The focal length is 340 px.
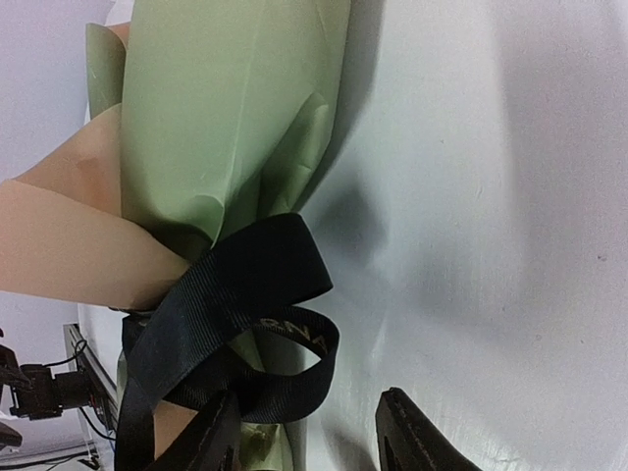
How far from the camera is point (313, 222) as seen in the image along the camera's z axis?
5.70 inches

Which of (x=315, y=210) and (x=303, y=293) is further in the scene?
(x=315, y=210)

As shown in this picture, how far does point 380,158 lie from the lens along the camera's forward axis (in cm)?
12.3

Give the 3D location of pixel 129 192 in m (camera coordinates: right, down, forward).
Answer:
(-0.079, -0.019, 0.136)

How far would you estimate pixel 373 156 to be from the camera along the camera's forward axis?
0.12 m

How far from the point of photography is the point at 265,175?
0.13 meters

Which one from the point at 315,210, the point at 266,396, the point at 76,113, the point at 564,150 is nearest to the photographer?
the point at 564,150

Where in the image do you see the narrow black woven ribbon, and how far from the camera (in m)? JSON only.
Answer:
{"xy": [240, 280], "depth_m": 0.090}

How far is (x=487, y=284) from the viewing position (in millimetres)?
96

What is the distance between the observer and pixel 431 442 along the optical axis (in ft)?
0.21

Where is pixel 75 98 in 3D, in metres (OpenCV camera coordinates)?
(-0.497, -0.295, 0.566)

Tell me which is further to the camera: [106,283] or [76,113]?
[76,113]

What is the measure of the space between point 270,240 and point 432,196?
0.06 meters

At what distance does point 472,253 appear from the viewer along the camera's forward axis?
0.10 m

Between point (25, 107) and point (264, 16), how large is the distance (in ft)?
2.35

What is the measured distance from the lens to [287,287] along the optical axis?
9.0cm

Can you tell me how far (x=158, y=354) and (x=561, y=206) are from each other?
132 millimetres

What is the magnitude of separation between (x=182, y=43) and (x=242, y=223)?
7.0 centimetres
